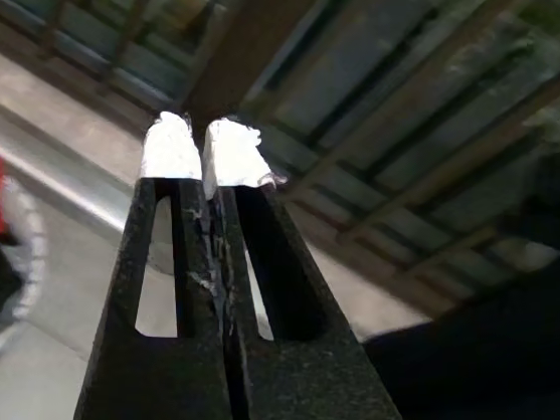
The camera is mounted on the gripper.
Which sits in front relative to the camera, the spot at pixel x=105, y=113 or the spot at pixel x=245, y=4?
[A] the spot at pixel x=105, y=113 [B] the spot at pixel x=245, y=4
B
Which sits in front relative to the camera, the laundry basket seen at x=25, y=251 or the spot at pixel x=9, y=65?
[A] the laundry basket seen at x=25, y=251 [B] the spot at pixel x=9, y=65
A
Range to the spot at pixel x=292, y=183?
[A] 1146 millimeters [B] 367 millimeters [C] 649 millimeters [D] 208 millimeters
A
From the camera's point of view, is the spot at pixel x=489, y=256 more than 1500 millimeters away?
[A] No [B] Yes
A
